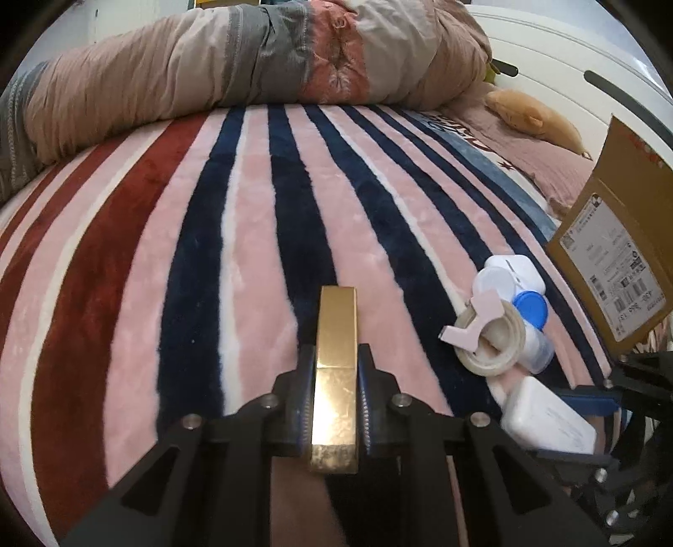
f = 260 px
pixel (x=225, y=235) distance from lens: 158 mm
range to pixel (x=449, y=102): 511 mm
pixel (x=360, y=477) depth (from camera): 85 mm
